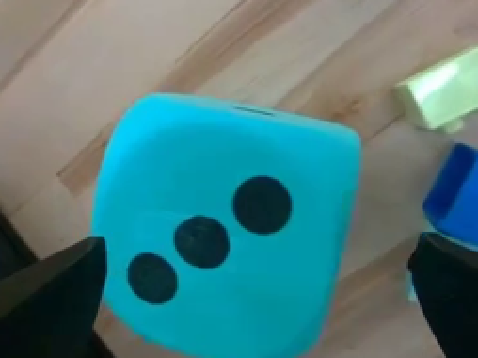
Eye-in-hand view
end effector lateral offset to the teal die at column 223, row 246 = Left: 0.009 metres.
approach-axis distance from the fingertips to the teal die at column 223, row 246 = 0.013 metres.
